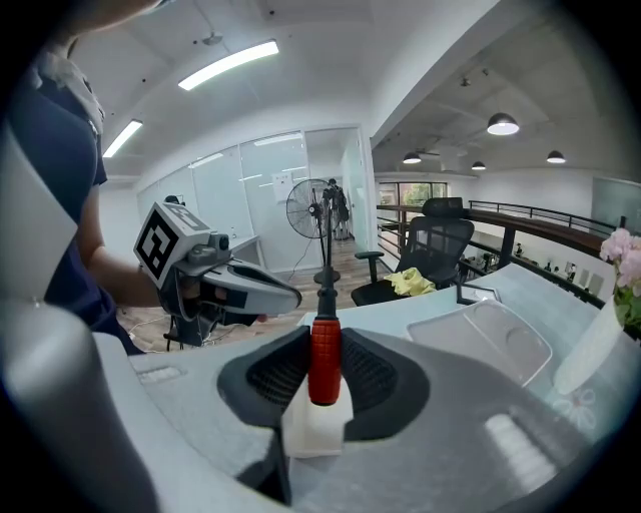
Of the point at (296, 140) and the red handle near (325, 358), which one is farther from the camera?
the point at (296, 140)
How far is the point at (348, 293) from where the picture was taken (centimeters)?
196.6 cm
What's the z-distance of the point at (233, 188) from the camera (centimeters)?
235.8 cm
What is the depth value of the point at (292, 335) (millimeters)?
89 mm
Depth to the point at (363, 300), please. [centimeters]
97.0 cm
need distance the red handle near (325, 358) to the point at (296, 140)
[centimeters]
286.7 cm
